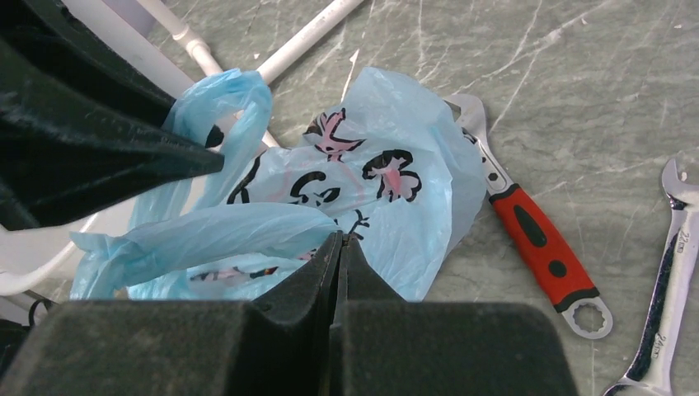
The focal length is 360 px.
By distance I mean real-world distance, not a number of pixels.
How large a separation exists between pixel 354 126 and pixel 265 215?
0.079 metres

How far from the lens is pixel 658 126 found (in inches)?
11.98

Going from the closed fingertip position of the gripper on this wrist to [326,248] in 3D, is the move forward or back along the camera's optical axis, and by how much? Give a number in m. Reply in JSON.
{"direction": "back", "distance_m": 0.026}

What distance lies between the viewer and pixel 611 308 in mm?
270

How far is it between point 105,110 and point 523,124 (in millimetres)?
341

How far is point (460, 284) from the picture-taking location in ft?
1.042

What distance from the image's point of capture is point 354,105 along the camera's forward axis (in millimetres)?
226

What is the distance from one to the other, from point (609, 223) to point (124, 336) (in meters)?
0.347

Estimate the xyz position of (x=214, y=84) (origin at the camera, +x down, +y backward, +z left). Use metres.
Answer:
(-0.050, -0.158, 0.063)

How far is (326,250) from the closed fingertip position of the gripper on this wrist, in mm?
28

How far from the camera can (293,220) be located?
186 mm

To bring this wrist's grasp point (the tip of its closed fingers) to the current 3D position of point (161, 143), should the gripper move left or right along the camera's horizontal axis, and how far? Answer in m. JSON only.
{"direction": "left", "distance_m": 0.073}

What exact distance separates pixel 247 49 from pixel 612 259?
555mm

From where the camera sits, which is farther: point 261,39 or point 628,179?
point 261,39

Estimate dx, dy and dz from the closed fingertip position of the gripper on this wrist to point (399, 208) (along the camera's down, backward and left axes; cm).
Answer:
(-1.2, -5.5, -3.0)

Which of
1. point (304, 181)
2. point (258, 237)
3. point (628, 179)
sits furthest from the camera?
point (628, 179)

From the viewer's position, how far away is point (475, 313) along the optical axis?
0.106 feet

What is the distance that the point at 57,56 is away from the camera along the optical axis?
0.120 m

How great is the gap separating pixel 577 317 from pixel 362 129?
220mm

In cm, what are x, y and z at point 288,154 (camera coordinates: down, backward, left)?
(-2.6, -22.6, 4.3)

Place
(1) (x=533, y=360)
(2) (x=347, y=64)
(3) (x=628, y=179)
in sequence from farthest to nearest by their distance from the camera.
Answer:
(2) (x=347, y=64), (3) (x=628, y=179), (1) (x=533, y=360)

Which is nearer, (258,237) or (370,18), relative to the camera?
(258,237)

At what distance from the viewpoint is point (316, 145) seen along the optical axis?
0.732ft

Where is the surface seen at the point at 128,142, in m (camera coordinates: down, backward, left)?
(-0.020, -0.130, 0.084)

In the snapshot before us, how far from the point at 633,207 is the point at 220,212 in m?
0.314

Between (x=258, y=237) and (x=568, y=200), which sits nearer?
(x=258, y=237)

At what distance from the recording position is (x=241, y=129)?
0.178 m
